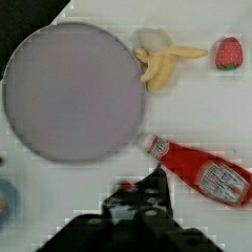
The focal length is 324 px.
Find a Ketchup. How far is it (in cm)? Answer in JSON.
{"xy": [201, 176], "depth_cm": 56.0}
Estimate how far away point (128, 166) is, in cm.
58.2
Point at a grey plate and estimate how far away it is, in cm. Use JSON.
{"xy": [74, 91], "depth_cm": 56.7}
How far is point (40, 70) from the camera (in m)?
0.559
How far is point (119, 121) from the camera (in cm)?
57.2
